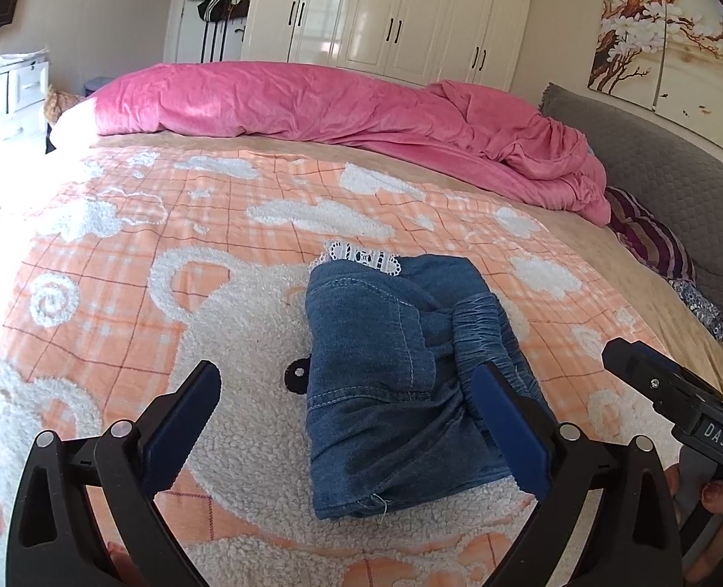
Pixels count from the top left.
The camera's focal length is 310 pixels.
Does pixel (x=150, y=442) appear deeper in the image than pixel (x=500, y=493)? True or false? False.
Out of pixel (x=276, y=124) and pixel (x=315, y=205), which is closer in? Pixel (x=315, y=205).
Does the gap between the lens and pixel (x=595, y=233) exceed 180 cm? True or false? False.
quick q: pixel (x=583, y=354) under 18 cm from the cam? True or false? False.
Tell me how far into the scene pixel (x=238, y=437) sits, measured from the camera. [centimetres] Approx. 15.7 cm.
